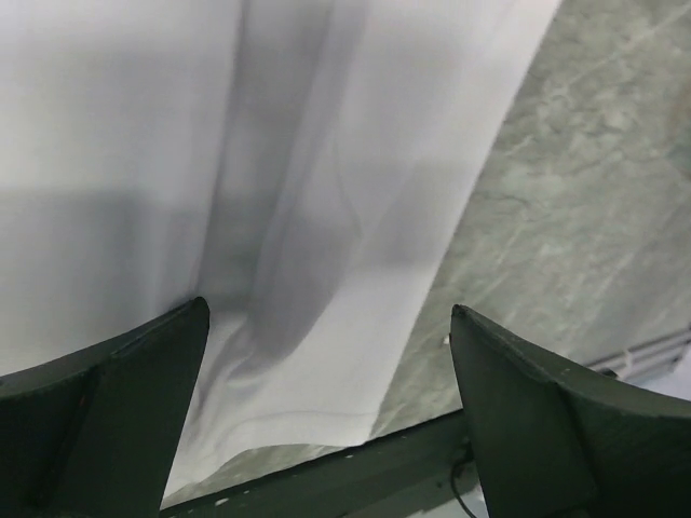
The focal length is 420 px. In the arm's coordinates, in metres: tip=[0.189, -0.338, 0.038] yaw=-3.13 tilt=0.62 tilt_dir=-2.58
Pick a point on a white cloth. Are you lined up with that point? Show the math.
White cloth: at (272, 159)
Where the gripper would land if lowered vertically: (296, 276)
Offset right in the picture: about -0.005 m
Offset up in the picture: about 0.049 m
Picture right, in the arm's axes = (cos(yaw), sin(yaw)) = (cos(-3.13), sin(-3.13)) = (-1.000, -0.012)
Picture up, in the arm's axes = (-sin(yaw), cos(yaw)) = (0.012, -1.000)
Move = offset right * picture right + offset up * picture up = -0.005 * (-1.000, -0.012) + 0.049 * (0.012, -1.000) = (0.006, -0.049) m
New position = tip + move = (0.189, -0.338) + (0.006, -0.049) = (0.195, -0.387) m
Length of the move = sqrt(0.006^2 + (-0.049)^2) = 0.049 m
Lined up (within 0.02 m)? 0.049 >= 0.02, so no
